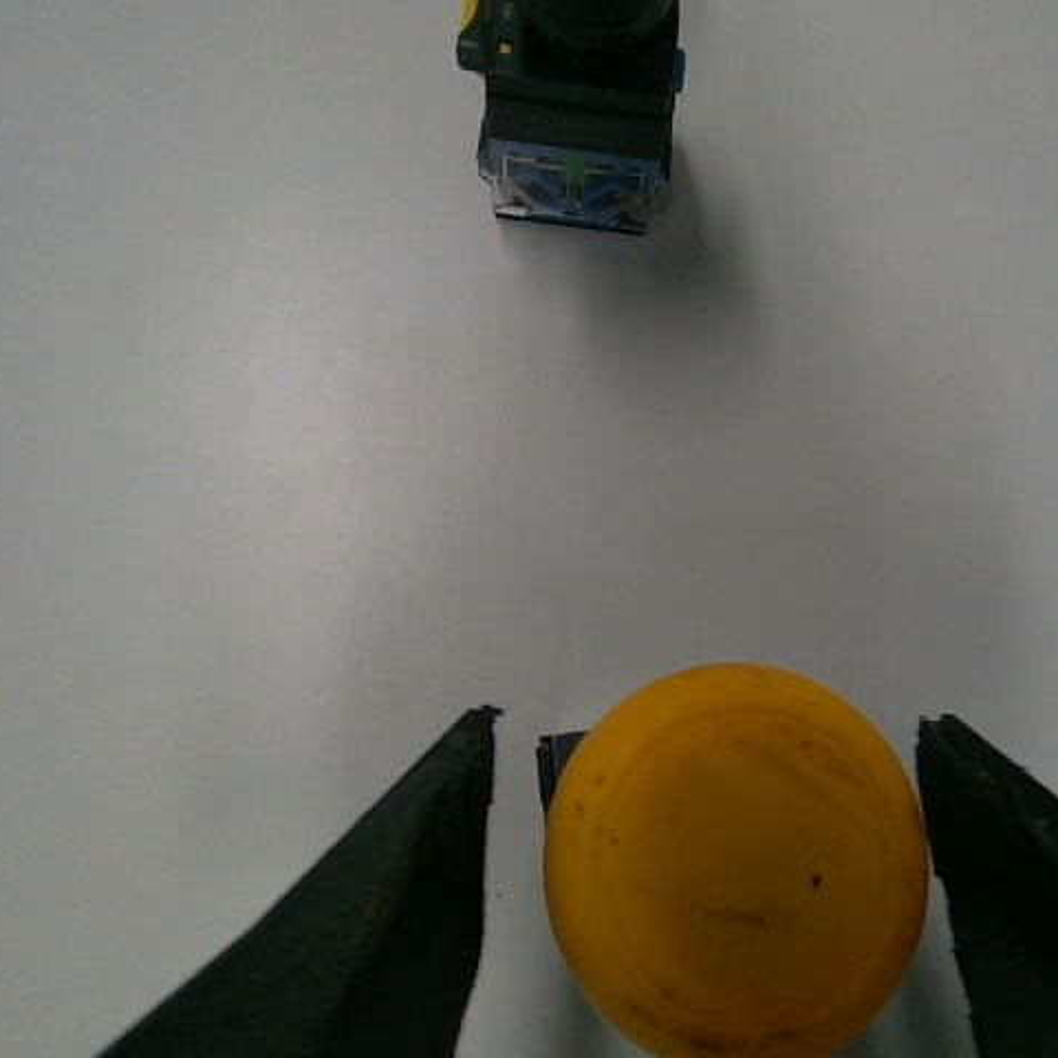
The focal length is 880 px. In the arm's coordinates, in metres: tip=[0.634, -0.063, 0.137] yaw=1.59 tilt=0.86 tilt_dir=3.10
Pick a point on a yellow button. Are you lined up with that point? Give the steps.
Yellow button: at (735, 862)
Where the gripper would land, going straight down: (689, 737)
Error right in the image ≈ 0.002 m
Error up in the image ≈ -0.013 m
Image right, in the arm's axes = (cos(yaw), sin(yaw)) = (cos(1.59), sin(1.59)) = (-0.019, 1.000)
Image up, in the arm's axes = (-sin(yaw), cos(yaw)) = (-1.000, -0.019)
Move = error right * image right + error up * image up = 0.002 * (-0.019, 1.000) + (-0.013) * (-1.000, -0.019) = (0.013, 0.002) m
Target = tip + move = (0.634, -0.063) + (0.013, 0.002) = (0.647, -0.061) m
Distance to move = sqrt(0.013^2 + 0.002^2) = 0.013 m
Lined up (within 0.02 m)? 0.013 < 0.02, so yes
